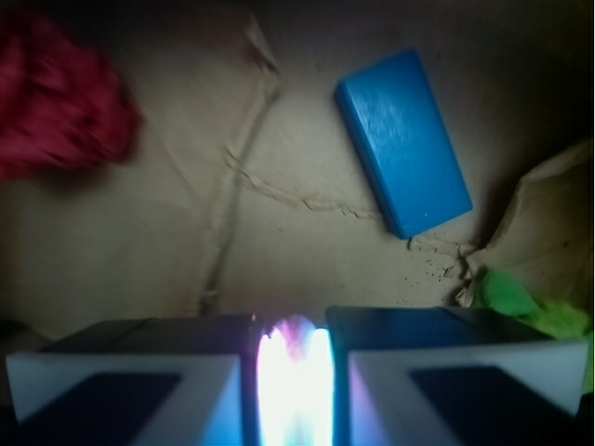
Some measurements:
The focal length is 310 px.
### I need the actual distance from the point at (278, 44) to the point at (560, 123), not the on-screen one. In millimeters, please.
109 mm

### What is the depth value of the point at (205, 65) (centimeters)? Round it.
11 cm

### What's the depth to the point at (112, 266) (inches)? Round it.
5 in

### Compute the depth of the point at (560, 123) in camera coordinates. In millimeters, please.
105 mm

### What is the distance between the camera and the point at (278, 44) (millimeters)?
106 mm

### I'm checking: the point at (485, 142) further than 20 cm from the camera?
no

